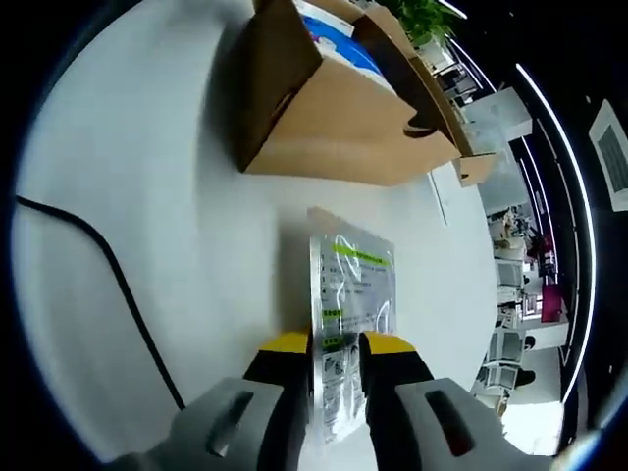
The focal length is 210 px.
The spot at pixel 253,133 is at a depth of 106 mm.
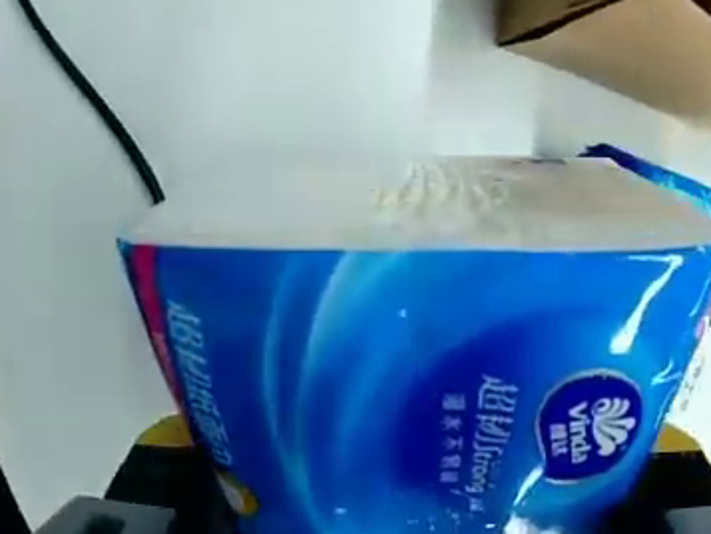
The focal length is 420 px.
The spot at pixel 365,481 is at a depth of 63 mm.
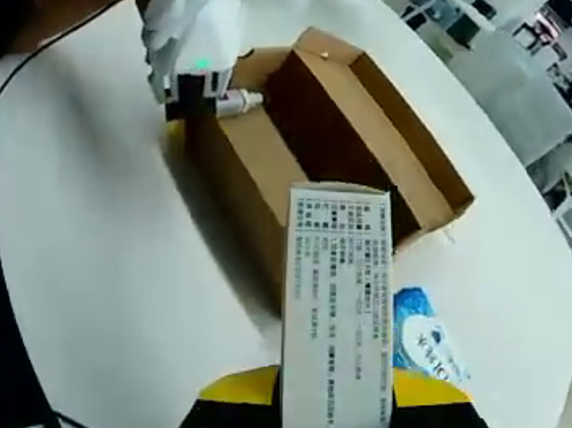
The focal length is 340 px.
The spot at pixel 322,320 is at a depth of 84 mm.
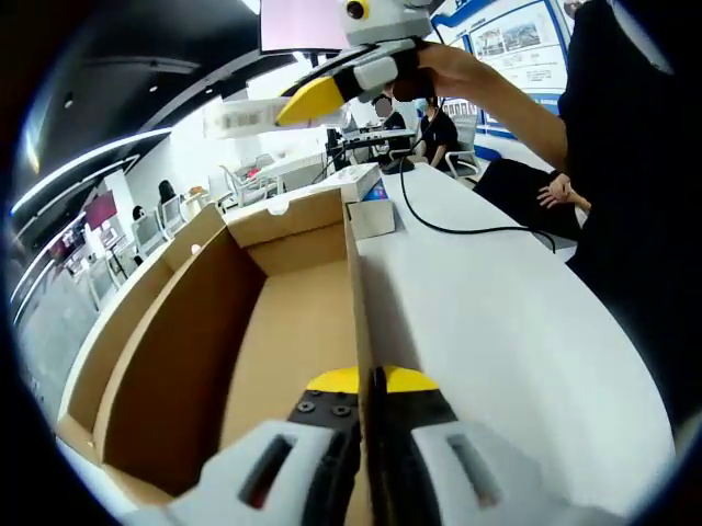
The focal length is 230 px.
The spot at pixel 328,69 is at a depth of 151 mm.
